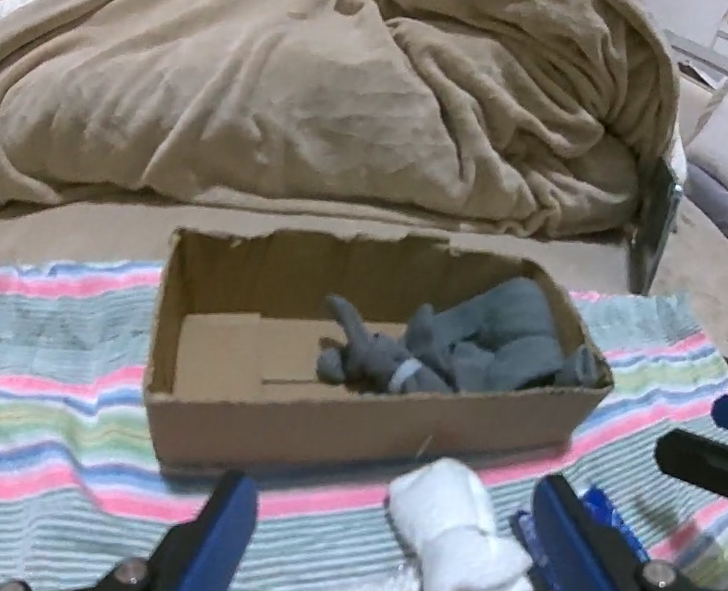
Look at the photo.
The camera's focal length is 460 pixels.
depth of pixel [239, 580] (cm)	17.4
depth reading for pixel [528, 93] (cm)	47.9
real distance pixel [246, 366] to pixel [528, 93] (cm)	43.9
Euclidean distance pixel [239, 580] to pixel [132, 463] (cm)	8.6
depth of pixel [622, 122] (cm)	55.1
